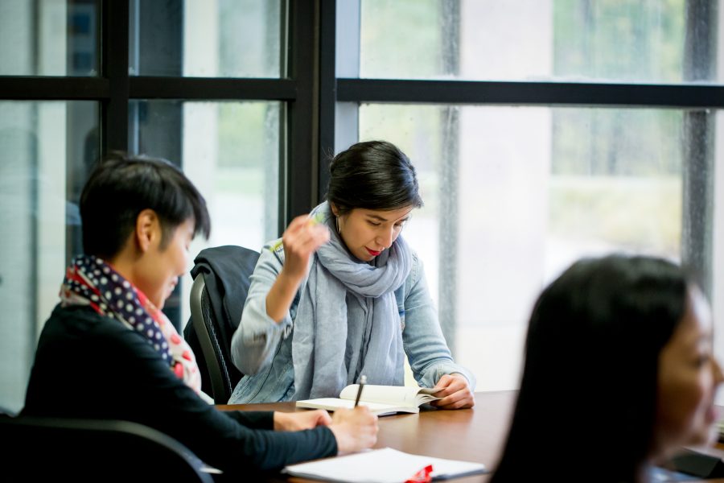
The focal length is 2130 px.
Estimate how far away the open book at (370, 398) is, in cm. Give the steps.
Edges: (296, 401), (420, 406)
Actual span ≈ 22.9 cm
Span in pixels = √((420 − 296)² + (406 − 401)²) = 124 px
Distance = focal length × actual span / span in pixels = 2130 × 22.9 / 124 = 393.4 cm
